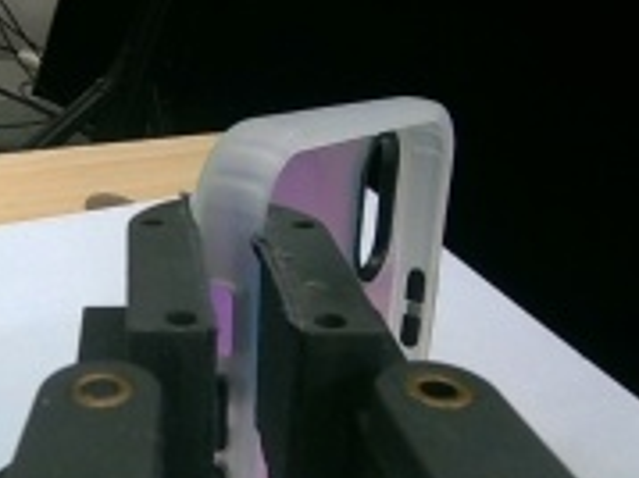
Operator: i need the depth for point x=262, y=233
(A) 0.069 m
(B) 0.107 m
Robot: B
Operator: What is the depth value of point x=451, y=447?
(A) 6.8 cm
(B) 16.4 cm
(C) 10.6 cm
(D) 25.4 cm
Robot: A
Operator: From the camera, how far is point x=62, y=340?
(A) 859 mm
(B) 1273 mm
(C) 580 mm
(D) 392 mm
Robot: D
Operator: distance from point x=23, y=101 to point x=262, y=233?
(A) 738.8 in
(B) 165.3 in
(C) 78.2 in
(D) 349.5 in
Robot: C
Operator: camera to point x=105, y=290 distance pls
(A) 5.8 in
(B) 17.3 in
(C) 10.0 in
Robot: B
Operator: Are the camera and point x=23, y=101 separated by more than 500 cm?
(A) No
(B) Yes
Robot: A
